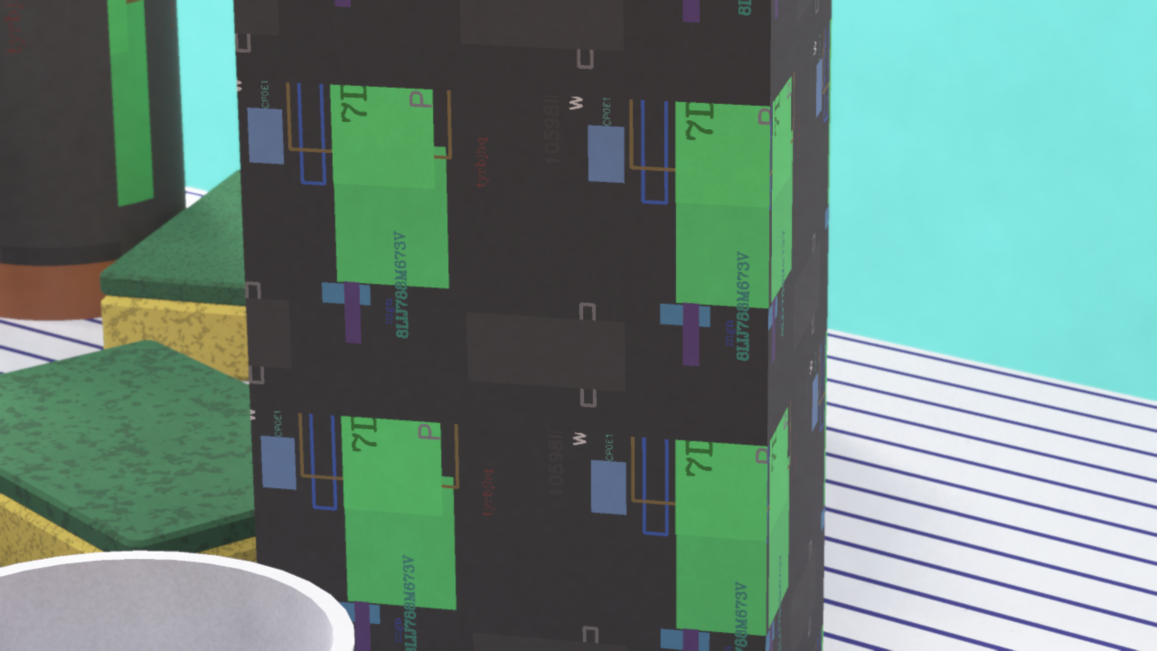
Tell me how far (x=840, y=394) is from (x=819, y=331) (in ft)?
0.598

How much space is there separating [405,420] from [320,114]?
5.8cm

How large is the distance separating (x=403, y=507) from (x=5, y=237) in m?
0.296

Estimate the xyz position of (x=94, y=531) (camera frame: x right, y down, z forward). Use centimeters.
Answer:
(-9.8, 4.2, 70.0)

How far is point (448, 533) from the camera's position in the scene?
24.76 inches

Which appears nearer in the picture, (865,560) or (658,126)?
(658,126)

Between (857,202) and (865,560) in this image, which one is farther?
(857,202)

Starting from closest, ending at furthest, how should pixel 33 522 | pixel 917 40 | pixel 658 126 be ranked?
pixel 658 126 < pixel 33 522 < pixel 917 40

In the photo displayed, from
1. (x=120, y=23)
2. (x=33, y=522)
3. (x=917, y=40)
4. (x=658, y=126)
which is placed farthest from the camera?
(x=917, y=40)

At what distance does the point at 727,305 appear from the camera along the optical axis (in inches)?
23.73

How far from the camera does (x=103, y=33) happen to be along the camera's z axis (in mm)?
881

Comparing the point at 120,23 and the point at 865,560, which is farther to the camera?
the point at 120,23

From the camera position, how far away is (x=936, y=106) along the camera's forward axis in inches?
44.68

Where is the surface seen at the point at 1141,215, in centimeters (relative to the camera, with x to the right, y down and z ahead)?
(17.9, -3.5, 109.8)

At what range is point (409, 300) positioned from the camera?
0.616 meters

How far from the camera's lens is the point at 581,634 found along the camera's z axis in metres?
0.629

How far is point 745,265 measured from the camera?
1.968ft

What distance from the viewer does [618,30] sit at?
59.2 centimetres

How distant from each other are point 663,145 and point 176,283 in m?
0.277

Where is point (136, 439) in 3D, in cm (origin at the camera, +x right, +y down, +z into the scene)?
(-9.5, 2.5, 74.5)

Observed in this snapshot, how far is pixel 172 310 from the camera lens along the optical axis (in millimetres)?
851

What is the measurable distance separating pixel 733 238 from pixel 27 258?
34.2 cm

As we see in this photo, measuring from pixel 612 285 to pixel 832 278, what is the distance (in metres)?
0.578
